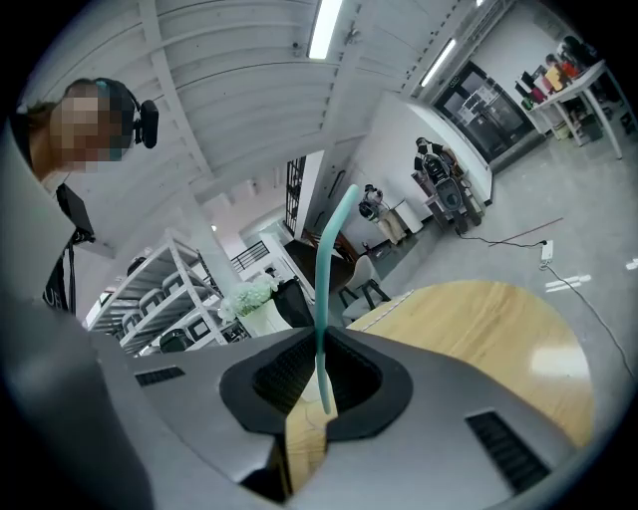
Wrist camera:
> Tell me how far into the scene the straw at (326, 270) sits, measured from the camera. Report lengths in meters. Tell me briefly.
Approximately 0.10 meters.
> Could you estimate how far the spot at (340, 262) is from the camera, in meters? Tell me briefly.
I'd say 4.50 meters.
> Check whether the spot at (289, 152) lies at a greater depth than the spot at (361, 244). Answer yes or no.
no
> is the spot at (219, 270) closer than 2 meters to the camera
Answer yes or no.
yes
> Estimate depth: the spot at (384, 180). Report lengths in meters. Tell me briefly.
Its depth is about 3.26 meters.
